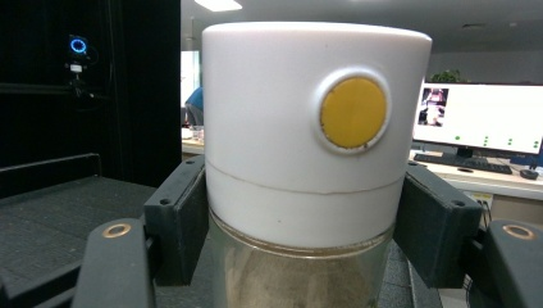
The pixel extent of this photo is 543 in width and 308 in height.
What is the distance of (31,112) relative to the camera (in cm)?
106.4

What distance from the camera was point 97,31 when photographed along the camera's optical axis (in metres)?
1.167

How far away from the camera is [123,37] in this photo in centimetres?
123.0

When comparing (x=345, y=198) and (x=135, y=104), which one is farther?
(x=135, y=104)

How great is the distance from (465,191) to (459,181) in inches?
2.29

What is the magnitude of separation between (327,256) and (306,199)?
0.016 m

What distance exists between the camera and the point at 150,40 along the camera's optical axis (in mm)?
1348

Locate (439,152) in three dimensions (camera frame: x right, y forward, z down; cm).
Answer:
(95.9, 157.7, -1.0)

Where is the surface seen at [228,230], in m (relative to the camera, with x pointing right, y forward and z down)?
(-0.011, 0.074, 0.020)

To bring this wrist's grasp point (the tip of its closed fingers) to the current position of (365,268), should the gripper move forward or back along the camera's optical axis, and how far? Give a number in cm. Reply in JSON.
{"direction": "back", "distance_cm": 3.8}

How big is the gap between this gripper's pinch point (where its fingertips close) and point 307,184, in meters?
0.050

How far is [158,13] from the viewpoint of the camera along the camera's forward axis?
136.3 cm

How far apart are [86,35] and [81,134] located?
0.420 m

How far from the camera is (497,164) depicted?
52.42 inches

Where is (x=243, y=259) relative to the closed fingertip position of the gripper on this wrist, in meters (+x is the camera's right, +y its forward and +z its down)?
(-0.016, -0.039, 0.021)

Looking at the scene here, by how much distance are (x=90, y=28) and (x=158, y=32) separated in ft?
1.005

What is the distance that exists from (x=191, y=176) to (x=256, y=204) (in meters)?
0.028

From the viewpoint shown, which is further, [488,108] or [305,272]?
[488,108]

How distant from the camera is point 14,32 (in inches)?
40.14

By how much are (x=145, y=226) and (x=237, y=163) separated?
0.029 meters

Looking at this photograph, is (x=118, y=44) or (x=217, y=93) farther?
(x=118, y=44)

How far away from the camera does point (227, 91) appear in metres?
0.062

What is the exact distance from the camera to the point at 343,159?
6.1cm

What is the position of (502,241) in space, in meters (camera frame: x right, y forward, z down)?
(0.051, 0.061, 0.019)

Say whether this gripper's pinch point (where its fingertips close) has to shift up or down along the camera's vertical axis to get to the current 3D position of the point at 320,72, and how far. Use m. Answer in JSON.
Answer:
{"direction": "up", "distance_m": 0.022}
